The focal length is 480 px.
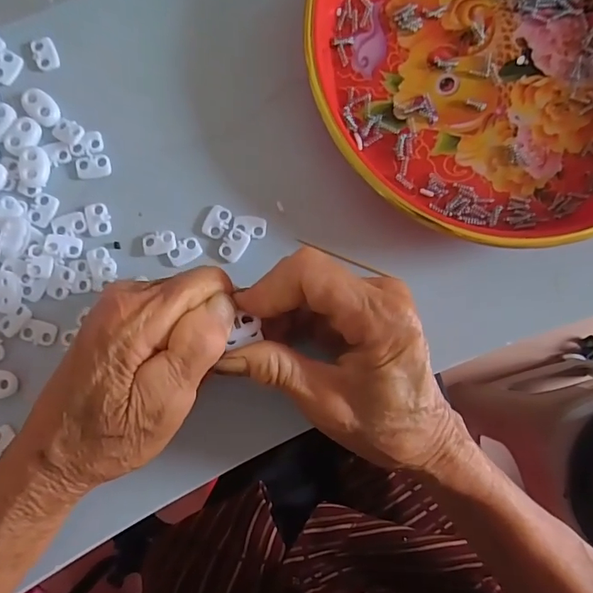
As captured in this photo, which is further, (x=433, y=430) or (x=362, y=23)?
(x=362, y=23)

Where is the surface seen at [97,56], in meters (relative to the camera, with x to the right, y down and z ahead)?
(-0.113, -0.134, 0.289)

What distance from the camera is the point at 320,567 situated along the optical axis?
356mm

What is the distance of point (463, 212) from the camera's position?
0.886ft

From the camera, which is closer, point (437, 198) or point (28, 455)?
point (28, 455)

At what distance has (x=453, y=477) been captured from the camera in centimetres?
21.4

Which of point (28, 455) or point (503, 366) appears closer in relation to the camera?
point (28, 455)

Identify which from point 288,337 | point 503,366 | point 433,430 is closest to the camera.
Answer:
point 433,430

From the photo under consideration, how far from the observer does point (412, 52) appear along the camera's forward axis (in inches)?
11.22

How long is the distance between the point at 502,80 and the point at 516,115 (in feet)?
0.071

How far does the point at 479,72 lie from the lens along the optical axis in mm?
281

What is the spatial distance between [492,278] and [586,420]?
503mm

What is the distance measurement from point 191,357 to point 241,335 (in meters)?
0.031

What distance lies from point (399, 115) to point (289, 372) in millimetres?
165

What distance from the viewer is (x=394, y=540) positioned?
13.50 inches

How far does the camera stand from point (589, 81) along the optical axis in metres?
0.282

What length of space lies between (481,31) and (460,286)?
0.144 meters

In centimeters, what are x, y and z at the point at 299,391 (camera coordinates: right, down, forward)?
(0.2, 4.2, 20.4)

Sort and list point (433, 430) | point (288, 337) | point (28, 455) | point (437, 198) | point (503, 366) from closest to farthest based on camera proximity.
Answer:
point (28, 455) → point (433, 430) → point (288, 337) → point (437, 198) → point (503, 366)

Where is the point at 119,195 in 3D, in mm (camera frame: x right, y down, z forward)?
(-98, -55, 276)

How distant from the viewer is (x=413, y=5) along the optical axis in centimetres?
28.7

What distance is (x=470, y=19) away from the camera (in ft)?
0.942

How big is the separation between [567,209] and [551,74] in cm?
7.9
